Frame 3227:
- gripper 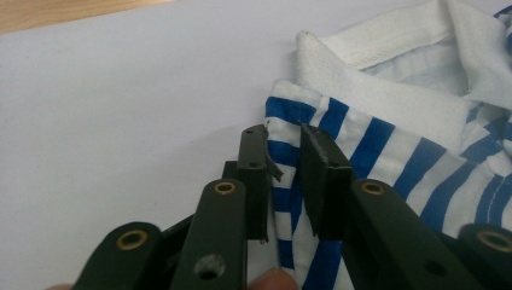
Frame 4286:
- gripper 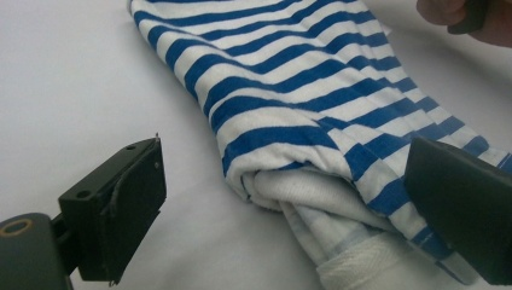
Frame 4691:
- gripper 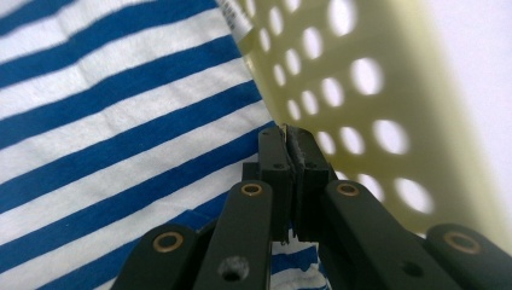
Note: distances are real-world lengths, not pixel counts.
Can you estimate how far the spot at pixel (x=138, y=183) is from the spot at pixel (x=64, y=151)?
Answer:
2.5 cm
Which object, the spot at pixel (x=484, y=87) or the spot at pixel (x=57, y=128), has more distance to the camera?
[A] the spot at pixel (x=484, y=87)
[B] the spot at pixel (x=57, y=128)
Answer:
[A]
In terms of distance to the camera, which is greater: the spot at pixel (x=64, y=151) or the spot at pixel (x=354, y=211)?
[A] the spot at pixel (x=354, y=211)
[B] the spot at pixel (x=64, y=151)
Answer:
[B]
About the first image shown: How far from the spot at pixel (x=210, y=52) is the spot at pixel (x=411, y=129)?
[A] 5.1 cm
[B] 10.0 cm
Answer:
[B]
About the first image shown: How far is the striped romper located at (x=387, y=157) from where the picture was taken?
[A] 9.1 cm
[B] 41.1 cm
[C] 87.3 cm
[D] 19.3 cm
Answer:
[A]
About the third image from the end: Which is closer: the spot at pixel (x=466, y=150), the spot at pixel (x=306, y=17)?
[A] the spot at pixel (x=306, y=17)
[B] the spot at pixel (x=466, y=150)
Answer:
[B]
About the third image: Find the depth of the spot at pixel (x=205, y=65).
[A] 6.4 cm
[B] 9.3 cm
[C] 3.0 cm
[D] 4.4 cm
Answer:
[B]
